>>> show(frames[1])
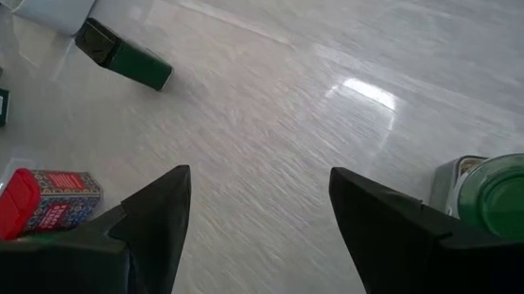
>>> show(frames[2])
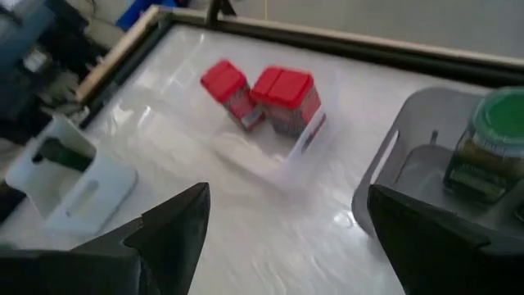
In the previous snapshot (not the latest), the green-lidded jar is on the right.
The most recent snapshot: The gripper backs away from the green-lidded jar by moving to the left.
